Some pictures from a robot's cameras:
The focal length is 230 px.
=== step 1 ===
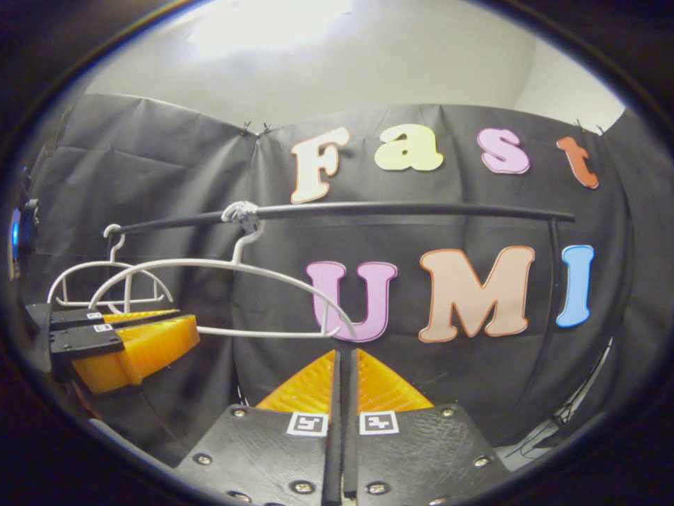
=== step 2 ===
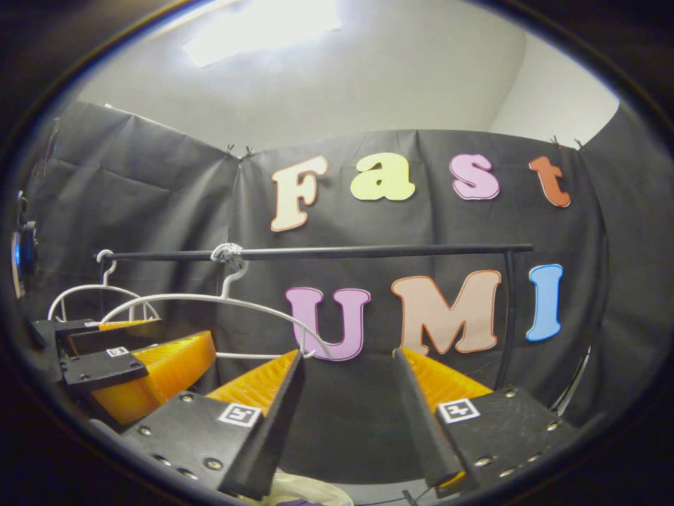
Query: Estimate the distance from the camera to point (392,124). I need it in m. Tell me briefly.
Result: 1.017 m or so.
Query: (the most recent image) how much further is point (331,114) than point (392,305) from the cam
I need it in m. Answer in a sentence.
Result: Depth difference is 0.413 m.
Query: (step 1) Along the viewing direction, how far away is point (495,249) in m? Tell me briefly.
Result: Somewhere near 0.512 m.
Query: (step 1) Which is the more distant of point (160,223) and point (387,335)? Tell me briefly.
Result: Point (387,335), by depth.
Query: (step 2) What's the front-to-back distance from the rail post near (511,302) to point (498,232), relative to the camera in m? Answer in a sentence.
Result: It's 0.341 m deeper.
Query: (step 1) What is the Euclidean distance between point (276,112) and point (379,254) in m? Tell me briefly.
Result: Around 1.163 m, point to point.
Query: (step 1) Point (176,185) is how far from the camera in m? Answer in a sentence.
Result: Its depth is about 0.691 m.
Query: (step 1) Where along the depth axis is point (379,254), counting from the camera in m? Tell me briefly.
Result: 0.656 m.
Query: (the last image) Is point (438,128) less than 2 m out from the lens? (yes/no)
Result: yes
